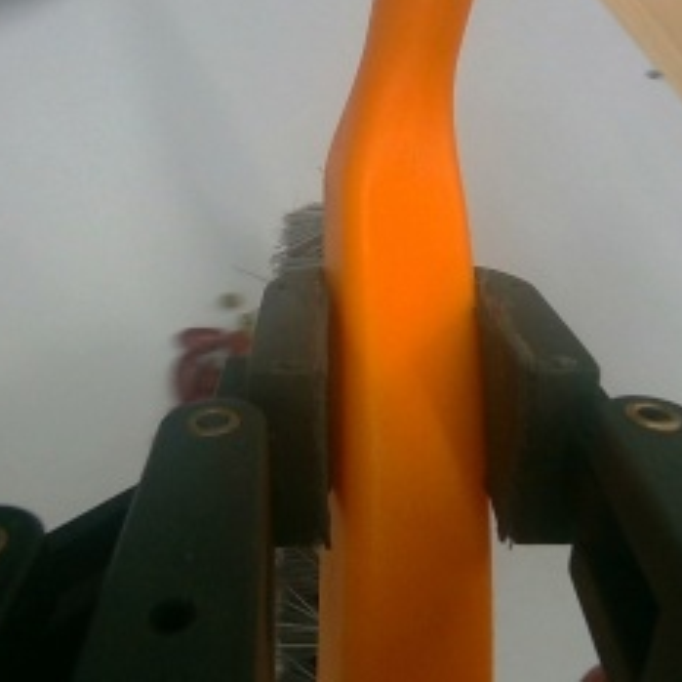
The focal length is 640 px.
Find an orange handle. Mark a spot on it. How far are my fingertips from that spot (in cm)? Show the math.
Where the fingertips would meet: at (397, 367), depth ≈ 11.2 cm
Orange handle: at (405, 560), depth ≈ 8.3 cm
Forward = object depth - fingertip depth = 8.3 - 11.2 = -2.9 cm
Right of the fingertips ≈ -0.1 cm
Down from the fingertips ≈ 2.4 cm
Straight-line distance = sqrt(forward^2 + right^2 + down^2) = sqrt((-2.9)^2 + (-0.1)^2 + 2.4^2) = 3.8 cm
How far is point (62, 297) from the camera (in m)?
0.19
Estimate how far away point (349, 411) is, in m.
0.09
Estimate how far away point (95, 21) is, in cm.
22.7
